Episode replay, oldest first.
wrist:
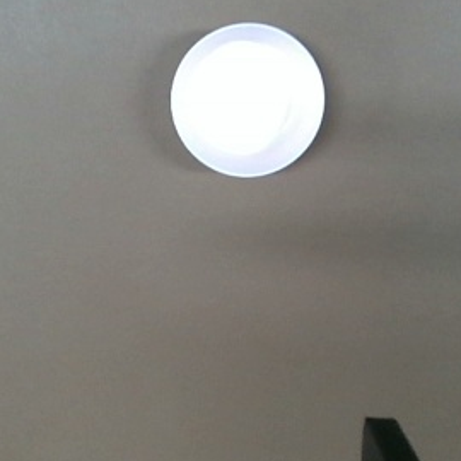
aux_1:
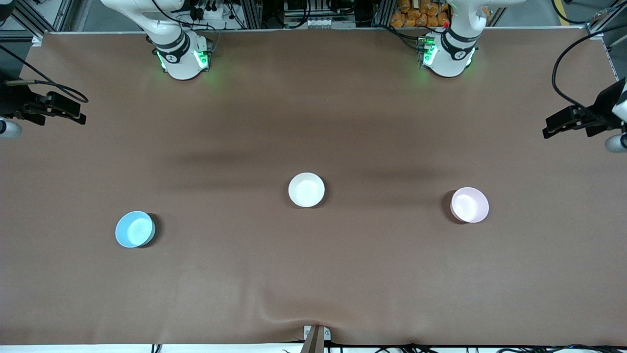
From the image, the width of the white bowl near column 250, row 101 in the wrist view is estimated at 123 mm.
